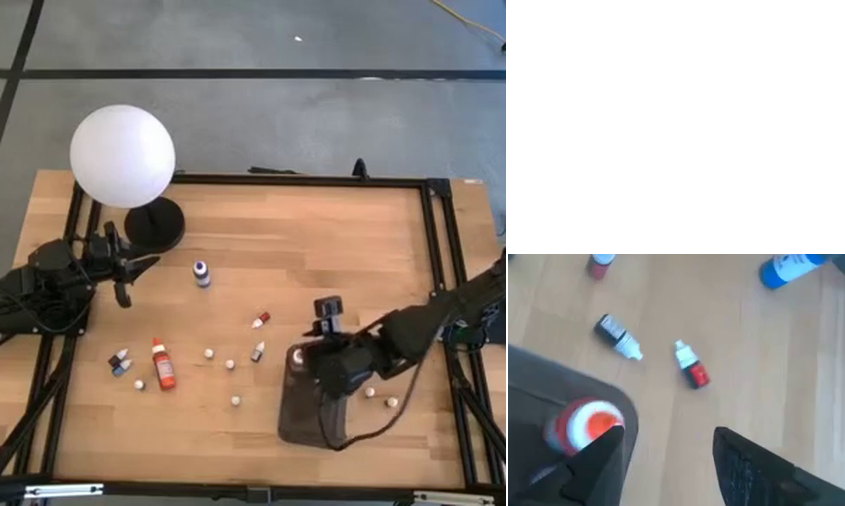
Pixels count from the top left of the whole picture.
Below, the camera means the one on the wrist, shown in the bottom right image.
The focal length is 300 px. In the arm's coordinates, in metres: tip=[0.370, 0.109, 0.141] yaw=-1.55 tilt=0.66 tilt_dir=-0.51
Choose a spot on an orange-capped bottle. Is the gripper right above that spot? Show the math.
Orange-capped bottle: pixel (582, 426)
Spot straight below the gripper: (586, 447)
Offset right in the picture ≈ -0.022 m
Offset up in the picture ≈ 0.009 m
Picture right, in the arm's axes = (cos(yaw), sin(yaw)) = (cos(-1.55), sin(-1.55)) = (0.021, -1.000)
Picture up, in the arm's axes = (-sin(yaw), cos(yaw)) = (1.000, 0.021)
Move = offset right × picture right + offset up × picture up = -0.022 × (0.021, -1.000) + 0.009 × (1.000, 0.021) = (0.009, 0.022) m
Target = tip + move = (0.370, 0.109) + (0.009, 0.022) = (0.379, 0.131) m
Length of the move = √(0.009² + 0.022²) = 0.024 m
Lined up (within 0.02 m)? 0.024 ≥ 0.02, so no
